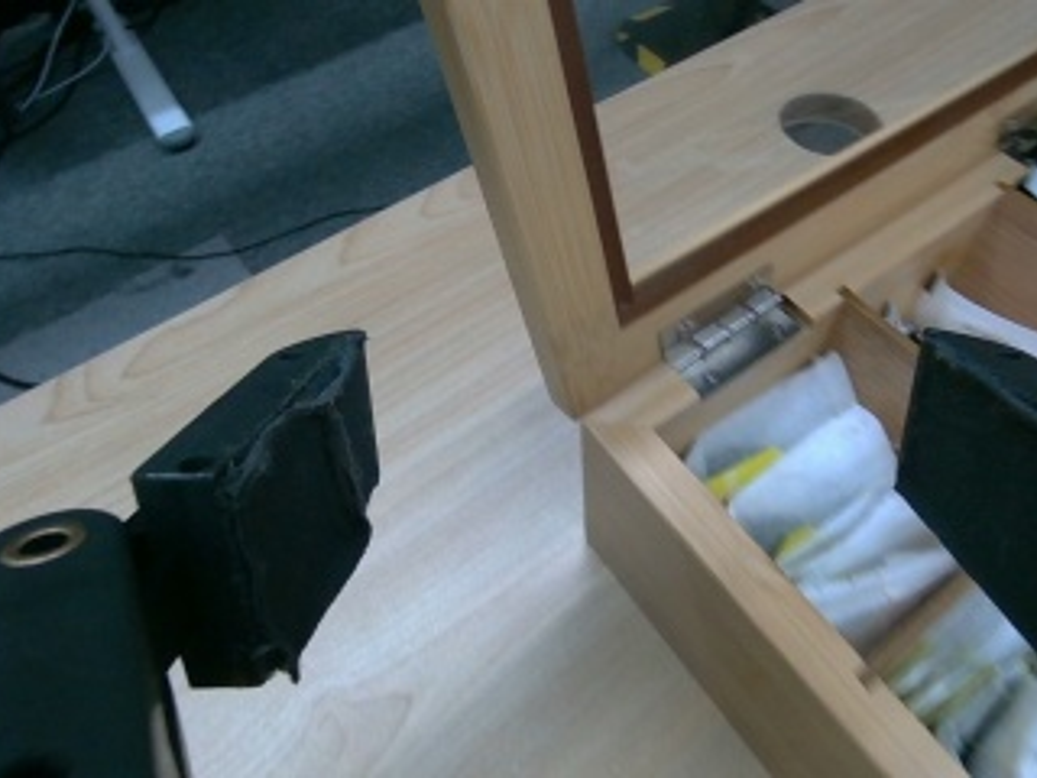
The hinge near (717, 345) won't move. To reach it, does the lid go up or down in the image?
Down.
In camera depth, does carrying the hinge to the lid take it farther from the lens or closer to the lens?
Farther.
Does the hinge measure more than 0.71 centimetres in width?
Yes.
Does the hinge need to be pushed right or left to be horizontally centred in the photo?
Left.
